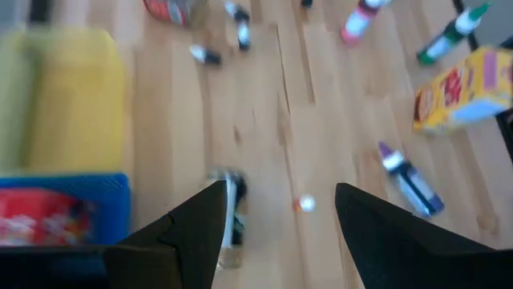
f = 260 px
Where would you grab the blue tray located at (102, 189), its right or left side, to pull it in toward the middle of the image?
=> Right
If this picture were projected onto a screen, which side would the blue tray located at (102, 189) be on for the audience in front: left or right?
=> Left
